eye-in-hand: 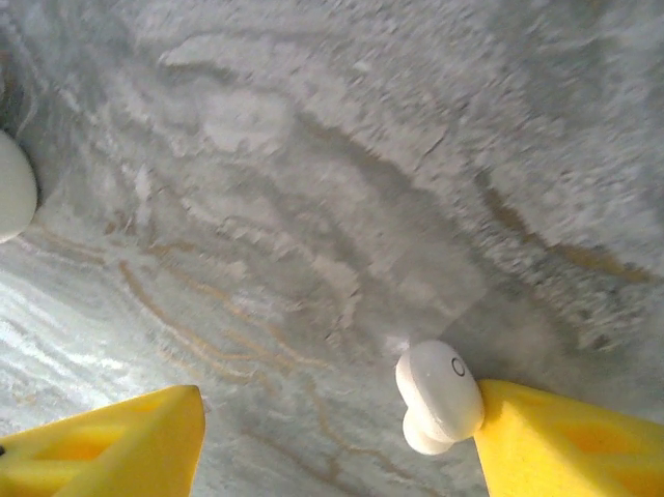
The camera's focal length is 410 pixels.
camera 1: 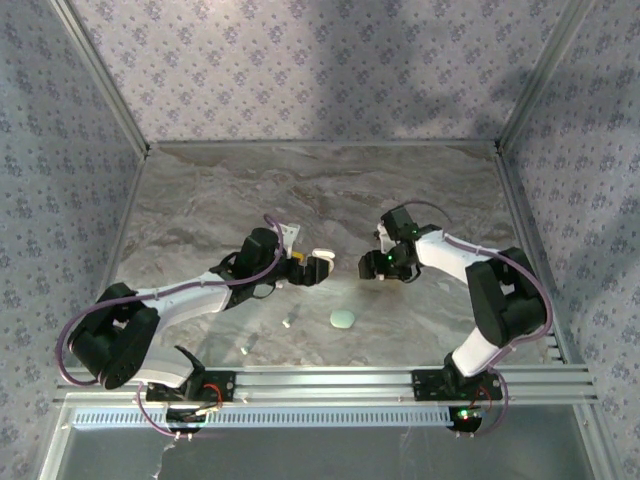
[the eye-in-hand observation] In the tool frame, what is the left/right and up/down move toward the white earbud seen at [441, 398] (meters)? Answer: Right: 0.021 m / up: 0.009 m.
